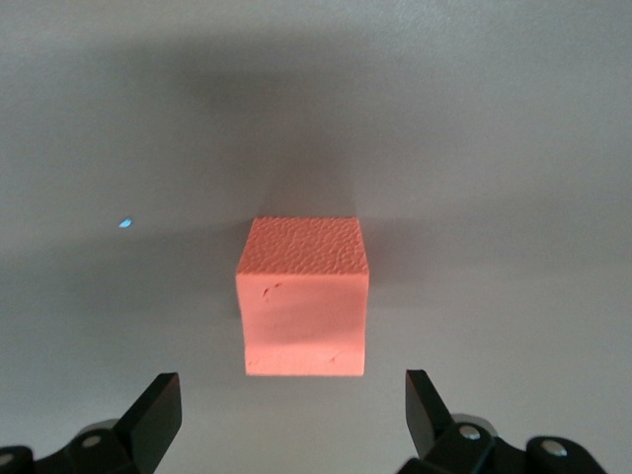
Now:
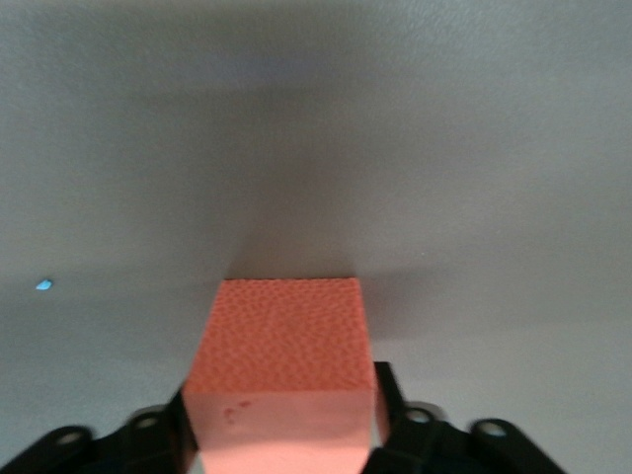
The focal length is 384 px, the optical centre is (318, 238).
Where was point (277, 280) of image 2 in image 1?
[297, 219]
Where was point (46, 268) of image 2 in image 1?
[127, 209]
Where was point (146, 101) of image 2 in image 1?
[210, 80]
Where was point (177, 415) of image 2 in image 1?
on the gripper
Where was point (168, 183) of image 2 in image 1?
[221, 141]
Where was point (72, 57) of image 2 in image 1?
[162, 49]
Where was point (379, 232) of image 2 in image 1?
[374, 182]
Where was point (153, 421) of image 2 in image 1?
on the gripper
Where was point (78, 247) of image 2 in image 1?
[149, 191]
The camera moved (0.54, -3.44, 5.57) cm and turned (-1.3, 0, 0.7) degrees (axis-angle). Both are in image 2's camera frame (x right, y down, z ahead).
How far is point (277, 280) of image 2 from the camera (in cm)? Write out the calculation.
Same point in image 1: (297, 219)
Lens distortion: small
With the camera's turn undone = (297, 219) rotated by (1.3, 0, -0.7) degrees = (297, 211)
Disparity in y = 211 - 280 = -69 px
Pixels from centre = 211 - 238 = -27 px
Depth = (focal length * move down - pixels from centre * move ahead) / disparity = (384 * (-3.44) - (-27) * 5.57) / (-69) = (-1320.96 - (-150.39)) / (-69) = -1170.57 / (-69) = 17.0 cm
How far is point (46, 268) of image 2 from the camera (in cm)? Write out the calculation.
Same point in image 1: (127, 209)
Lens distortion: small
With the camera's turn undone = (127, 209) rotated by (1.3, 0, -0.7) degrees = (126, 203)
Disparity in x = 126 - 46 = 80 px
Pixels from centre = 126 - 318 = -192 px
Depth = (focal length * move right - pixels from centre * move ahead) / disparity = (384 * 0.54 - (-192) * 5.57) / 80 = (207.36 - (-1069.44)) / 80 = 1276.8 / 80 = 16.0 cm
